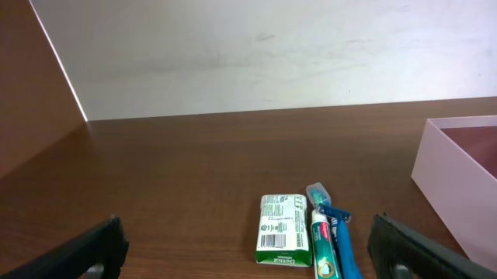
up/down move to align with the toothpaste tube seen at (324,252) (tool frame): 6 inches down
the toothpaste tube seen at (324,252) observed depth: 10 inches
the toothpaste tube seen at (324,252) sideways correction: 3 inches to the right
